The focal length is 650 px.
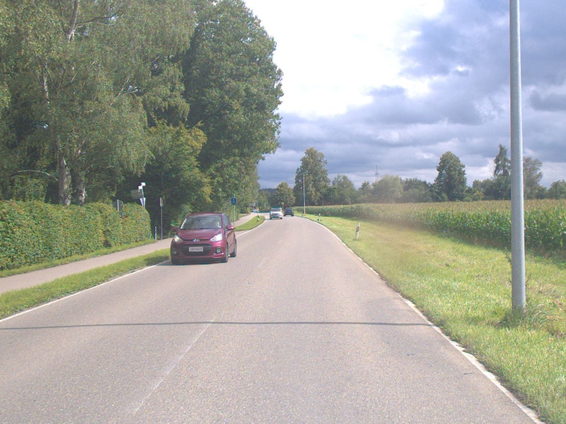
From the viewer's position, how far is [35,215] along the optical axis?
82.4 ft

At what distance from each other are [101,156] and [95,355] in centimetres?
3399

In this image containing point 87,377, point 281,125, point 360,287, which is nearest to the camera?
point 87,377

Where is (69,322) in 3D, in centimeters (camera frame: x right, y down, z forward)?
(-305, 150, 945)

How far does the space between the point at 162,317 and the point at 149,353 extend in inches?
96.7

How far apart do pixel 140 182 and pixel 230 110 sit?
10.6 meters

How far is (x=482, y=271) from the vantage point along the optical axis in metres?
16.7

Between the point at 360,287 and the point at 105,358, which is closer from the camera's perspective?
the point at 105,358

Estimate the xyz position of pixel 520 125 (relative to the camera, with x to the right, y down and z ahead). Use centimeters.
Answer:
(322, -112, 862)

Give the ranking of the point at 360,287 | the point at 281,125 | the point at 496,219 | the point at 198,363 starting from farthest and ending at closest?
1. the point at 281,125
2. the point at 496,219
3. the point at 360,287
4. the point at 198,363

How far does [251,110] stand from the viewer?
193 ft

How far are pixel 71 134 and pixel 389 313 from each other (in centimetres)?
2529

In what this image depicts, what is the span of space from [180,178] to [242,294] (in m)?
37.6

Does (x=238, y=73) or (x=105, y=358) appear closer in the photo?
(x=105, y=358)

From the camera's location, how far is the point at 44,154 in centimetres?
3842

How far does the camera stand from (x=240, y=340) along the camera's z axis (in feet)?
25.5

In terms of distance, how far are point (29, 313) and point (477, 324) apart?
6939 millimetres

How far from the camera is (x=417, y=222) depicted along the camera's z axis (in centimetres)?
5047

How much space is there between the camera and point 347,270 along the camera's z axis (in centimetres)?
1664

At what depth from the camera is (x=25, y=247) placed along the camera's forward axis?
23.9 metres

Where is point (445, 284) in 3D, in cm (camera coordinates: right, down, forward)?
(334, 143, 1319)

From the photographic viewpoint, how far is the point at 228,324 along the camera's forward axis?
8.65 metres

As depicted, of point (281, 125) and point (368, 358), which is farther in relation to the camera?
point (281, 125)
